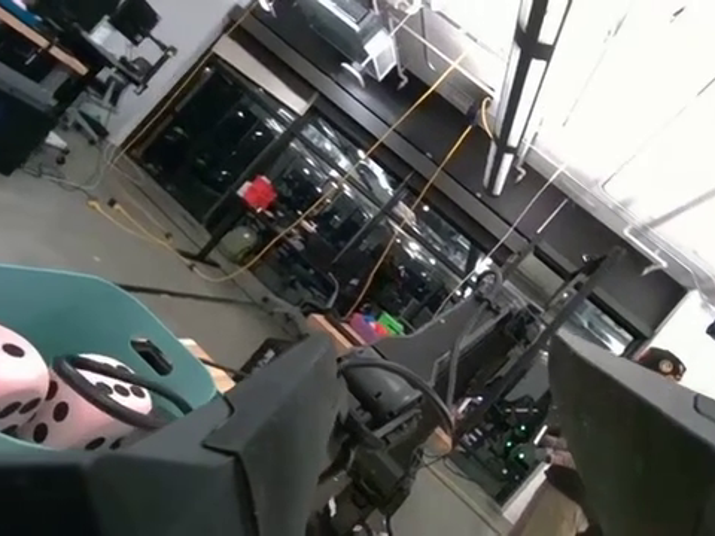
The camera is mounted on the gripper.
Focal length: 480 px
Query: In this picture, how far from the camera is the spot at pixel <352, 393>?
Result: 1.2 ft
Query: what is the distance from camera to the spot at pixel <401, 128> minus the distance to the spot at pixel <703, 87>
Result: 8.5 ft
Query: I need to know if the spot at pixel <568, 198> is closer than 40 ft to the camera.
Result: yes
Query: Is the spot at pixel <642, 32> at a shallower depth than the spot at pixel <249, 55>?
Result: yes
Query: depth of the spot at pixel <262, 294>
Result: 16.2 ft
